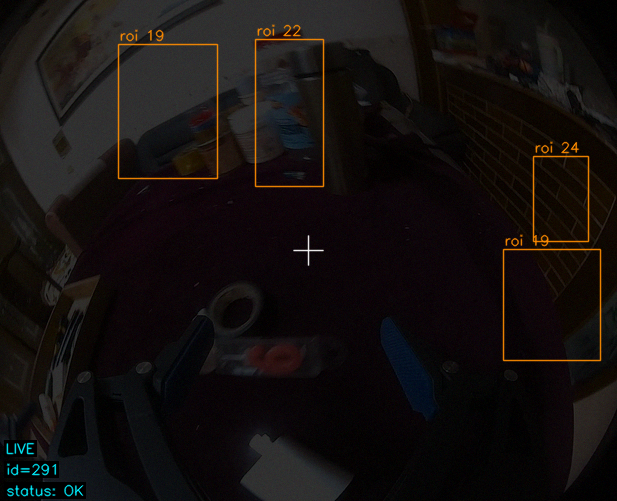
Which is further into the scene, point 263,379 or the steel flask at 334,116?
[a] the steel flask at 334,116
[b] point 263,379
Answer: [a]
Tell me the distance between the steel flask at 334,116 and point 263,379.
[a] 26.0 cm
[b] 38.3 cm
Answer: [a]
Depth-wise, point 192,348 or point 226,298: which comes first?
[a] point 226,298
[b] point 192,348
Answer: [b]
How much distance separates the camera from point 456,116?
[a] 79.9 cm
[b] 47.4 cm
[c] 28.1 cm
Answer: [a]
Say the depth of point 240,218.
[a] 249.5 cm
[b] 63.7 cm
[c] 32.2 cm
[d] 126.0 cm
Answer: [c]
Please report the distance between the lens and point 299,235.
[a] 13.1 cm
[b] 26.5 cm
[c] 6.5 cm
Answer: [b]
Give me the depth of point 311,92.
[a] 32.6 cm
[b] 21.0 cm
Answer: [b]
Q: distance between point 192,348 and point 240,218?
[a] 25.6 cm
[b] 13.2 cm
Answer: [a]
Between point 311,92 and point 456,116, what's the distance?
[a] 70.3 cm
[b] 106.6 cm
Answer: [b]
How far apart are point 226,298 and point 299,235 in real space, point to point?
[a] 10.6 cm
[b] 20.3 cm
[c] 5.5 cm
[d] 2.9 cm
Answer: [a]
